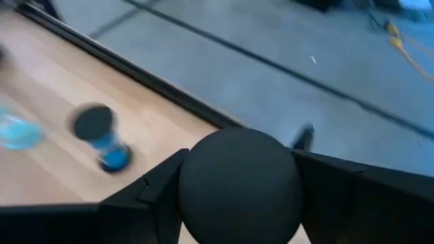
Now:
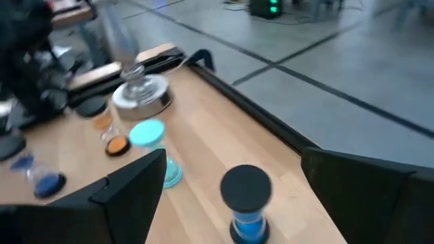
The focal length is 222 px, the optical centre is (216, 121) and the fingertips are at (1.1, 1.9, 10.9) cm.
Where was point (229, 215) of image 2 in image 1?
[92, 151]
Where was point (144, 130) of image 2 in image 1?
out of view
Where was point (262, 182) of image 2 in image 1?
[106, 115]
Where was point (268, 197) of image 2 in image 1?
[111, 124]
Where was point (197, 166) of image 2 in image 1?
[55, 120]
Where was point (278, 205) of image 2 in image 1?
[137, 134]
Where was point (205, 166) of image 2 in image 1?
[64, 117]
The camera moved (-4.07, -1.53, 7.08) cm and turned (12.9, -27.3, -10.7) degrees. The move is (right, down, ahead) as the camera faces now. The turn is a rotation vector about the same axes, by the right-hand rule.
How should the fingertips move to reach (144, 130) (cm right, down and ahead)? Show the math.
Match in image 1: out of view, so can't triangulate
Estimated depth ≈ 27.9 cm
Right of the camera = (x − centre x) × depth / focal length = (144 − 216) × 27.9 / 222 = -9.0 cm
Down from the camera = (y − centre y) × depth / focal length = (130 − 121) × 27.9 / 222 = 1.1 cm
Offset = (right, down, depth) − fingertips = (-9.0, 1.1, 27.9) − (1.1, 1.9, 10.9) = (-10.1, -0.8, 17.0) cm
If I closed now, would that point be between the fingertips? no
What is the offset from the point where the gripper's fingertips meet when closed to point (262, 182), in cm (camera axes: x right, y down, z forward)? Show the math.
Match in image 1: (106, 115)
Lens distortion: small
Corrected for the turn = (106, 115) rotated by (-12.9, 27.3, 10.7) degrees = (217, 155)
Disparity in x = 217 − 262 = -45 px
Pixels from centre = 217 − 216 = 1 px
Depth = (focal length × move right − pixels from centre × move ahead) / disparity = (222 × (-4.07) − 1 × 7.08) / (-45) = (-903.54 − 7.08) / (-45) = -910.62 / (-45) = 20.2 cm
Right of the camera = (x − centre x) × depth / focal length = (262 − 216) × 20.2 / 222 = 4.2 cm
Down from the camera = (y − centre y) × depth / focal length = (182 − 121) × 20.2 / 222 = 5.6 cm
Offset = (right, down, depth) − fingertips = (4.2, 5.6, 20.2) − (1.1, 1.9, 10.9) = (3.1, 3.7, 9.3) cm
If I closed now, would that point be between the fingertips? no
